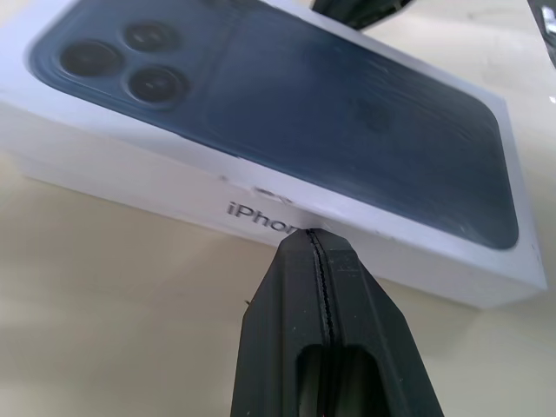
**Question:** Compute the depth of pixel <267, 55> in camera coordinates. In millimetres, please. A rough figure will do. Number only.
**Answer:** 115

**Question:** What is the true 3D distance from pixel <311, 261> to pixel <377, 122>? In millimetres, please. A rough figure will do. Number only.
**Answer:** 64

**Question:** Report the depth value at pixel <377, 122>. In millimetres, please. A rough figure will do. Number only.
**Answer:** 115

